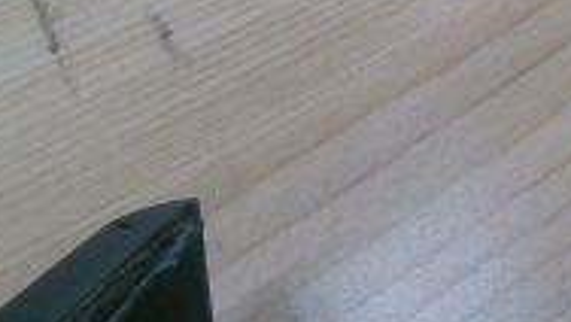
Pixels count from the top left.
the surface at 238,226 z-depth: 5.0 in.
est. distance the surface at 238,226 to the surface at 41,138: 1.8 in.
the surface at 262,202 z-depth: 5.0 in.
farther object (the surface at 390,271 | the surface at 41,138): The surface at 41,138.
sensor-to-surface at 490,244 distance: 4.5 in.
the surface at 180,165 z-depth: 5.3 in.
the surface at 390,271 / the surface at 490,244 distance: 0.7 in.
